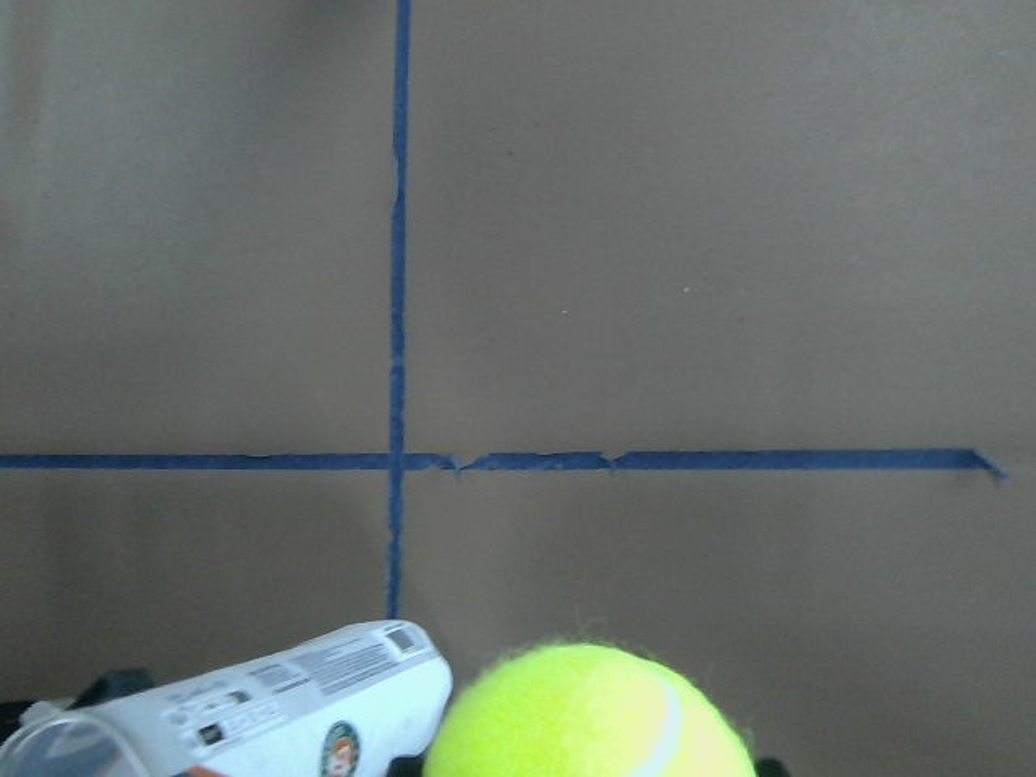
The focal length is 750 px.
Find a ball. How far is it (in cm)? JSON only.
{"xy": [562, 711], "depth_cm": 15.0}
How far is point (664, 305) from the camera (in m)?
0.413
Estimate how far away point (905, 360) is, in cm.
37.3
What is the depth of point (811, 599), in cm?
37.2
